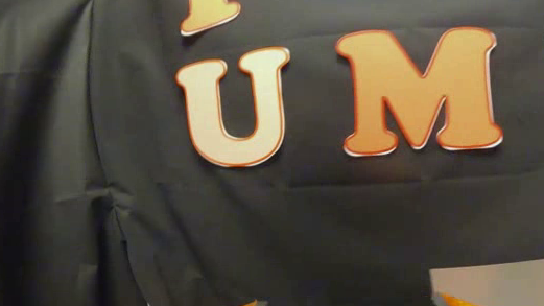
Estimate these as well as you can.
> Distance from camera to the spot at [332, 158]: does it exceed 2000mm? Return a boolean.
False
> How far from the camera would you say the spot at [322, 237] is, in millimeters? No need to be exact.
About 833mm
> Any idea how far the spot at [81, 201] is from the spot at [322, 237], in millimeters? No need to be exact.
About 702mm
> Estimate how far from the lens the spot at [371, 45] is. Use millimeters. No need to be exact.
About 724mm
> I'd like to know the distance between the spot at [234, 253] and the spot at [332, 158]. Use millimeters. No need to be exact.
About 431mm
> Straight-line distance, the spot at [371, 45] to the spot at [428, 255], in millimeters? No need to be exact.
About 597mm
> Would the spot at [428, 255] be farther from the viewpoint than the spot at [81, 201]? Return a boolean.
False
